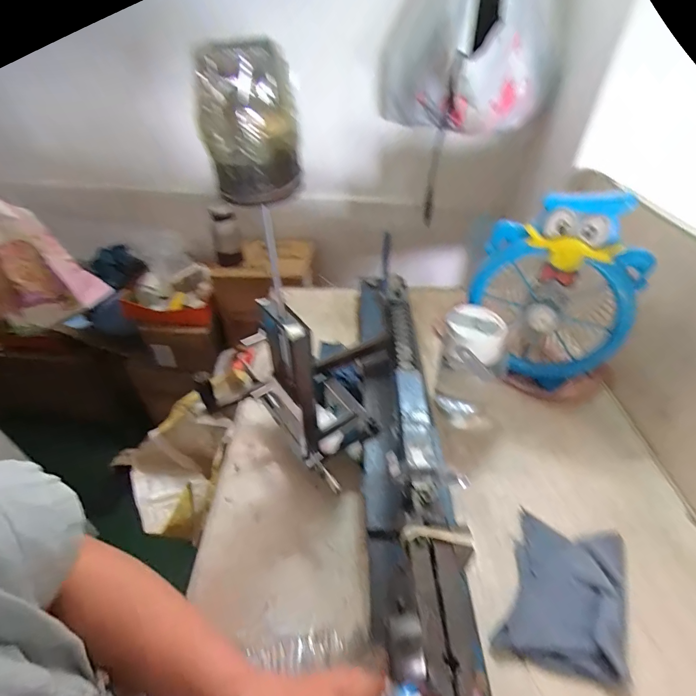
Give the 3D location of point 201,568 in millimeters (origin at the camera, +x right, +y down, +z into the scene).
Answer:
(-165, 249, 442)

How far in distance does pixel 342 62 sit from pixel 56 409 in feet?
4.46

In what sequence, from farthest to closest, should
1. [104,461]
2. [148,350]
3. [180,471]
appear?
[104,461]
[148,350]
[180,471]

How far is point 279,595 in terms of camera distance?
16.82 inches

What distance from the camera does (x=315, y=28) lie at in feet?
1.91

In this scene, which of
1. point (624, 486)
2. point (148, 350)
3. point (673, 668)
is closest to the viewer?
point (673, 668)

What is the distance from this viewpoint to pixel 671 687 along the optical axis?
36.5 centimetres

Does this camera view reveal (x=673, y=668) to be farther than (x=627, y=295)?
No

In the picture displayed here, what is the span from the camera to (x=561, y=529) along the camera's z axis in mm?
470

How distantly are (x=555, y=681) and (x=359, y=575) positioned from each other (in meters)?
0.20

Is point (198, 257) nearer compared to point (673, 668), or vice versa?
point (673, 668)

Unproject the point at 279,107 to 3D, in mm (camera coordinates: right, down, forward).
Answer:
(-39, -138, 225)

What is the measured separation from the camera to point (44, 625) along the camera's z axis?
222 mm

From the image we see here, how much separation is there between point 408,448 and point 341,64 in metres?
0.71

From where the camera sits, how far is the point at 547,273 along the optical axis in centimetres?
58.9

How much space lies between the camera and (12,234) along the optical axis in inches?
33.02

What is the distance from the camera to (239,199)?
0.26 metres

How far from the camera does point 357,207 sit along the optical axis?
4.030 ft

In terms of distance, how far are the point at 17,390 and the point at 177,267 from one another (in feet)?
2.13

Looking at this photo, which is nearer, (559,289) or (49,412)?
(559,289)

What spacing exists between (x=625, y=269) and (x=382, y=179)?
0.79 meters

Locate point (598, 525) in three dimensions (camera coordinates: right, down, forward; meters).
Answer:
(0.303, 0.214, 0.475)

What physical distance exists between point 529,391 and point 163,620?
563 millimetres
